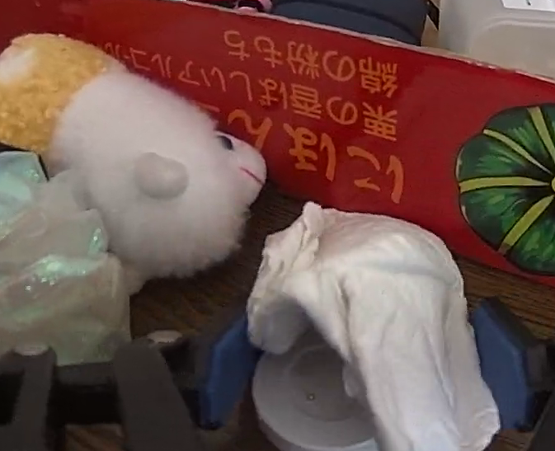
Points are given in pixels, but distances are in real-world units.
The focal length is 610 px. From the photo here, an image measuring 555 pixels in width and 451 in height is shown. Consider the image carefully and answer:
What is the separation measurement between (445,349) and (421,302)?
1.1 cm

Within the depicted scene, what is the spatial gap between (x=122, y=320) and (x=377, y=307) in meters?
0.079

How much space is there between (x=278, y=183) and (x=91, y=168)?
0.231ft

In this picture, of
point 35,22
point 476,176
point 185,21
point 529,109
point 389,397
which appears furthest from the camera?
point 35,22

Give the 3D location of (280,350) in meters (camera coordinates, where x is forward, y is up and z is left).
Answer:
(0.124, -0.026, 0.000)

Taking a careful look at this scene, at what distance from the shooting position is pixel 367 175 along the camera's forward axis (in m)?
0.187

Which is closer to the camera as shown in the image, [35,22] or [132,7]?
[132,7]

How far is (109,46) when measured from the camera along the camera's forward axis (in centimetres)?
22.0

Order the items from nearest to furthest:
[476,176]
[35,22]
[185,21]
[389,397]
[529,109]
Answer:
1. [389,397]
2. [529,109]
3. [476,176]
4. [185,21]
5. [35,22]

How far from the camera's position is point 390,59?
0.154m

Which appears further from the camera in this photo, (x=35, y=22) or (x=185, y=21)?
(x=35, y=22)

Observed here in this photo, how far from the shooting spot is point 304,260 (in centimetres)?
12.4

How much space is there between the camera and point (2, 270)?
0.450ft

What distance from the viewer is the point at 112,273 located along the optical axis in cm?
15.6

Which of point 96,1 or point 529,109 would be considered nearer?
point 529,109

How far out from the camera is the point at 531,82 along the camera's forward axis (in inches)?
5.33

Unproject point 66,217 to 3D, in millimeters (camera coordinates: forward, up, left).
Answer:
(150, 1, 54)

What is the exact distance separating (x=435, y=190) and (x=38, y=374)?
12.7 cm

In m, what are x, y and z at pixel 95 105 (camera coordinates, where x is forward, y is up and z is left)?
(0.185, 0.036, 0.058)

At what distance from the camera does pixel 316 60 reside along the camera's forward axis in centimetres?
16.9

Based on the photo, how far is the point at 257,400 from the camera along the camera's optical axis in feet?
0.436

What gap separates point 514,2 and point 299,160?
0.090m

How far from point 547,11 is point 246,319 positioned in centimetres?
14.0
